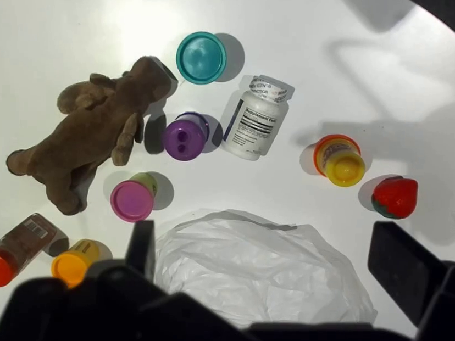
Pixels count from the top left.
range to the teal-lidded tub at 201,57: 40.1cm
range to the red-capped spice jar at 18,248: 47.6cm
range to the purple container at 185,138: 42.5cm
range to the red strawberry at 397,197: 42.7cm
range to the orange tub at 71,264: 50.3cm
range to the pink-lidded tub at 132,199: 46.2cm
